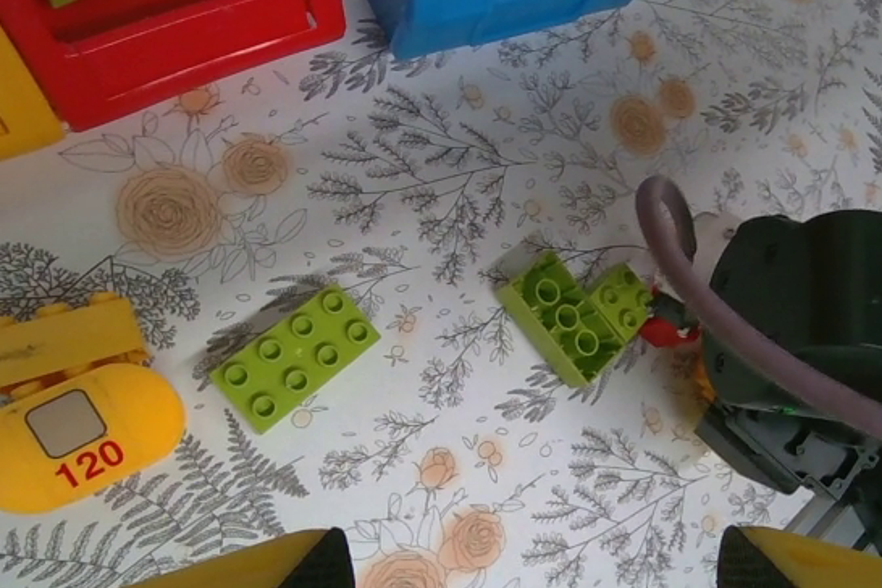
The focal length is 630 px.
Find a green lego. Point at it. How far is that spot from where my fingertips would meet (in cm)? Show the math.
Where the fingertips would meet: at (534, 557), depth: about 9.4 cm
Green lego: at (285, 365), depth: about 25.5 cm
Forward = object depth - fingertip depth = 25.5 - 9.4 = 16.1 cm
Right of the fingertips: about -9.8 cm
Down from the fingertips: about -1.9 cm
Total distance = sqrt(forward^2 + right^2 + down^2) = sqrt(16.1^2 + (-9.8)^2 + (-1.9)^2) = 18.9 cm
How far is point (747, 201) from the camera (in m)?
0.412
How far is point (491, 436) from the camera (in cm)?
30.9
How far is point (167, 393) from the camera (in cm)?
22.7
